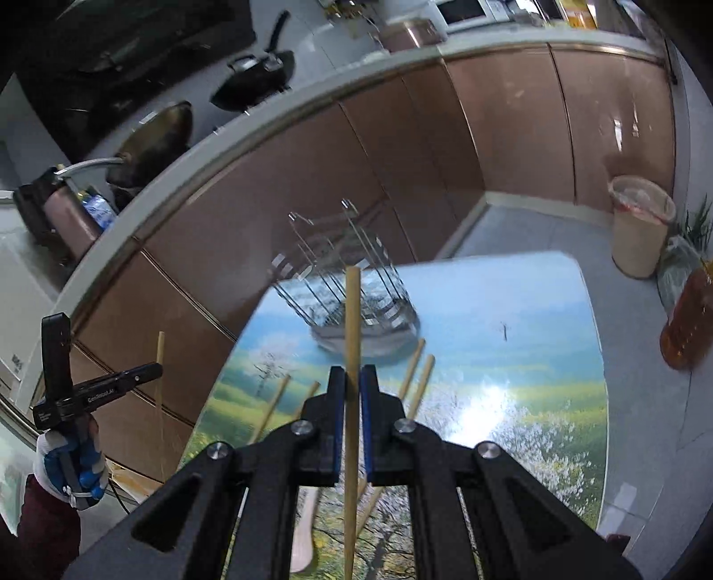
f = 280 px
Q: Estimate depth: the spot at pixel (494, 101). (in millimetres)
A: 726
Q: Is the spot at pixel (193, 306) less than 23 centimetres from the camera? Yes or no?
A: No.
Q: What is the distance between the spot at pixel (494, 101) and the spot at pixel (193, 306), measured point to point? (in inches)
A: 46.3
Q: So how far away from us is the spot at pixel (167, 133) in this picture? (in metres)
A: 0.479
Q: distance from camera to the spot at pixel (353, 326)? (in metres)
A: 0.125
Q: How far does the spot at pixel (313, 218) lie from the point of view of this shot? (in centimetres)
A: 62.5
